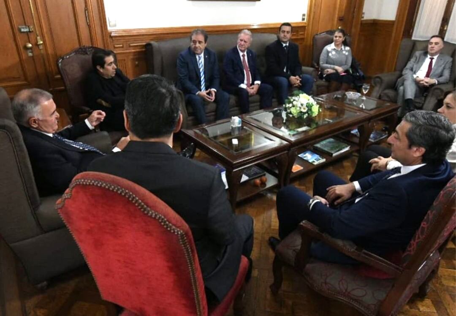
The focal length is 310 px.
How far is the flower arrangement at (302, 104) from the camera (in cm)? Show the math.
Opposite edges: (283, 105), (319, 105)
Physical span: about 30.2 cm
Span in the image = 319 - 283 = 36 px
Depth = focal length * physical span / span in the image = 310 * 30.2 / 36 = 260.1 cm
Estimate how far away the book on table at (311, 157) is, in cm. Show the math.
Opposite edges: (297, 156), (325, 160)
Physical span: about 24.3 cm
Span in the image = sqrt((325 - 297)^2 + (160 - 156)^2) = 28 px
Depth = focal length * physical span / span in the image = 310 * 24.3 / 28 = 269.0 cm
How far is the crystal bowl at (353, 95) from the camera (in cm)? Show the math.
Opposite edges: (345, 93), (361, 95)
Physical span: about 17.2 cm
Span in the image = sqrt((361 - 345)^2 + (95 - 93)^2) = 16 px
Depth = focal length * physical span / span in the image = 310 * 17.2 / 16 = 333.2 cm
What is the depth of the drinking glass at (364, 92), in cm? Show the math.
Opposite edges: (369, 84), (362, 98)
Physical span: about 16.0 cm
Span in the image = sqrt((369 - 362)^2 + (98 - 84)^2) = 16 px
Depth = focal length * physical span / span in the image = 310 * 16.0 / 16 = 310.0 cm
